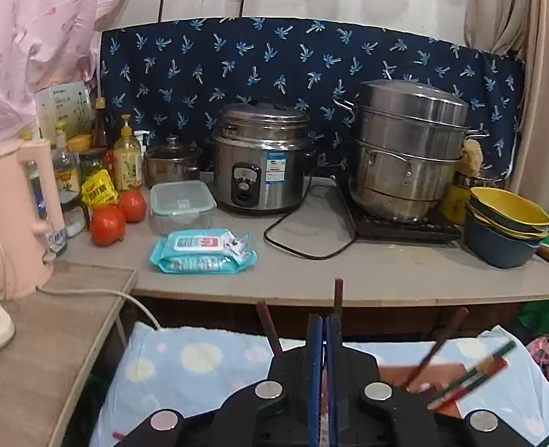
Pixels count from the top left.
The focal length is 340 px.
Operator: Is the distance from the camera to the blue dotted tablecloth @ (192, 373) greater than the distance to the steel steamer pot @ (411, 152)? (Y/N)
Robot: N
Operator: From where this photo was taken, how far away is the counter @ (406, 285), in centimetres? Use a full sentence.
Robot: The counter @ (406, 285) has a depth from the camera of 62.2 centimetres.
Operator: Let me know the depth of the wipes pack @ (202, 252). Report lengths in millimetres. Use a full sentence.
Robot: The estimated depth of the wipes pack @ (202, 252) from the camera is 615 millimetres.
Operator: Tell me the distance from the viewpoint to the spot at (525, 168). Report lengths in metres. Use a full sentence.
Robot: The spot at (525, 168) appears at a camera distance of 0.917 metres.
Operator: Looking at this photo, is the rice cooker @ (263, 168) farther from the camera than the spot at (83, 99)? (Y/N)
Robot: N
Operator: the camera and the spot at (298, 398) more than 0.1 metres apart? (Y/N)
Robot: N
